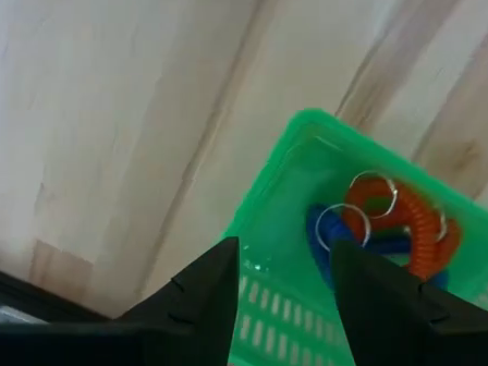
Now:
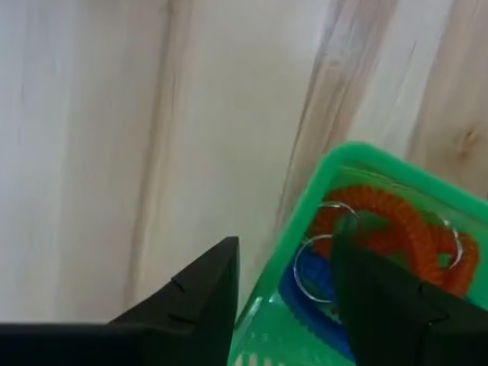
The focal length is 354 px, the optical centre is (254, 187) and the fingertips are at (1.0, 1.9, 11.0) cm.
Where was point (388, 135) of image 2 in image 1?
[403, 136]
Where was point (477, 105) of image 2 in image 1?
[479, 129]
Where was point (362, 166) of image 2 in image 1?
[370, 160]
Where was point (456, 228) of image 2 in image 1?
[445, 213]
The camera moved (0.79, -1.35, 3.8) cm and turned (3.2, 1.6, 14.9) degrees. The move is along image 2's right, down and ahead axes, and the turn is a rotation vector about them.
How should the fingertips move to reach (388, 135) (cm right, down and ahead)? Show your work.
Match in image 1: (403, 136)
Lens distortion: small, but the parallax is too slight for a reliable depth
Depth ~ 13.8 cm
Right of the camera = (x - centre x) * depth / focal length = (388 - 254) * 13.8 / 354 = 5.2 cm
Down from the camera = (y - centre y) * depth / focal length = (135 - 187) * 13.8 / 354 = -2.0 cm
Offset = (right, down, depth) - fingertips = (5.2, -2.0, 13.8) - (1.0, 1.9, 11.0) = (4.2, -3.9, 2.8) cm
If I closed now, would that point be between the fingertips? no
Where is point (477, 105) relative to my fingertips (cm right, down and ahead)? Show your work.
Match in image 1: (479, 129)
Lens distortion: small
With the camera's turn undone = (479, 129) rotated by (-3.2, -1.6, -14.9) degrees = (444, 97)
Shift in x = 444 - 477 = -33 px
Pixels from centre = 444 - 254 = 190 px
Depth = (focal length * move right - pixels from centre * move ahead) / shift = (354 * 0.79 - 190 * 3.8) / (-33) = (279.66 - 722) / (-33) = -442.34 / (-33) = 13.4 cm
Right of the camera = (x - centre x) * depth / focal length = (477 - 254) * 13.4 / 354 = 8.4 cm
Down from the camera = (y - centre y) * depth / focal length = (105 - 187) * 13.4 / 354 = -3.1 cm
Offset = (right, down, depth) - fingertips = (8.4, -3.1, 13.4) - (1.0, 1.9, 11.0) = (7.4, -5.0, 2.4) cm
If I closed now, would that point be between the fingertips? no
